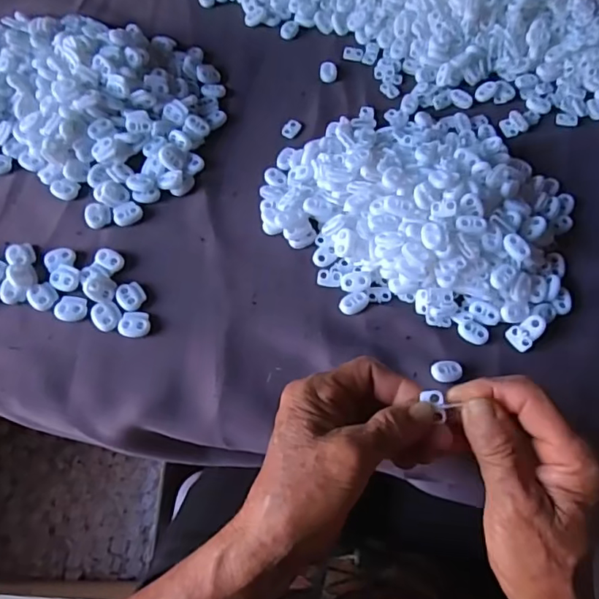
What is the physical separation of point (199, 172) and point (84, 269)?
12.2cm

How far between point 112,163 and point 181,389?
0.198 metres

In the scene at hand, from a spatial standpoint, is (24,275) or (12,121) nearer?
(24,275)

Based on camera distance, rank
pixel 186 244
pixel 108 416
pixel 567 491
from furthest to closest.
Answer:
1. pixel 186 244
2. pixel 108 416
3. pixel 567 491

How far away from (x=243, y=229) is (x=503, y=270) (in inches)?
7.80

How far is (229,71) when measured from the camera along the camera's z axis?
19.80 inches

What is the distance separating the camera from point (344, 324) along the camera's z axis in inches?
15.52

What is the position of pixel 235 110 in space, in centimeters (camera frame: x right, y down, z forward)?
(-5.7, -16.8, 48.3)

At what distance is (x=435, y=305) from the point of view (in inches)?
15.66

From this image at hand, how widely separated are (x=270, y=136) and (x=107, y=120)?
0.135 metres

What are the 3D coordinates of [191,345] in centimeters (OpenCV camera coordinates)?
(-7.7, 3.3, 38.6)

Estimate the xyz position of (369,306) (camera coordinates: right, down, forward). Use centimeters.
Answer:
(5.2, 0.5, 40.3)

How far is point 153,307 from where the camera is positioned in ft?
1.305

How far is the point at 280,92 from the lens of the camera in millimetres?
496

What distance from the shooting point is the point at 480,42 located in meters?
0.508

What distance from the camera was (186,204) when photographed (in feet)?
1.440

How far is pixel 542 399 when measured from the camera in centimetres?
26.6

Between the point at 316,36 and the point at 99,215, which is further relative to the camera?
the point at 316,36

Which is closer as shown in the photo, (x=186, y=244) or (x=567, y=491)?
(x=567, y=491)

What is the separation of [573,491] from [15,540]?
0.804 m

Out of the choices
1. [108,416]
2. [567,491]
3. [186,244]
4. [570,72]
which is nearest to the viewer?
[567,491]

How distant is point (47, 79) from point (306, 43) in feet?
0.773

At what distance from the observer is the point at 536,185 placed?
44.7cm
